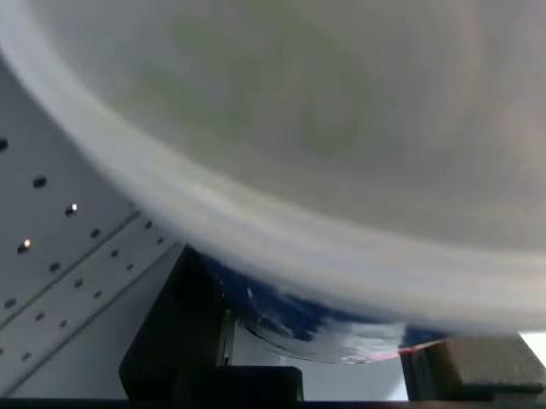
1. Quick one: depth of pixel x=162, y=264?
roughly 251 mm
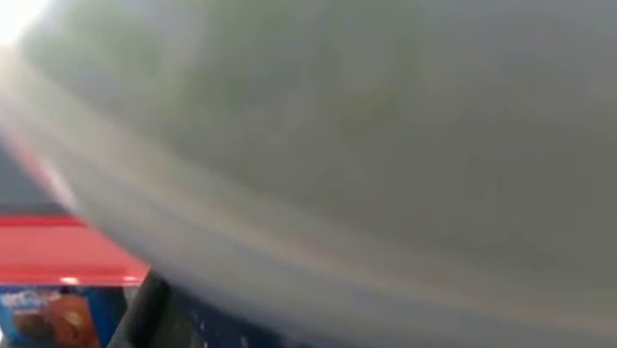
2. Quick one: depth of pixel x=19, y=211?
roughly 297 mm
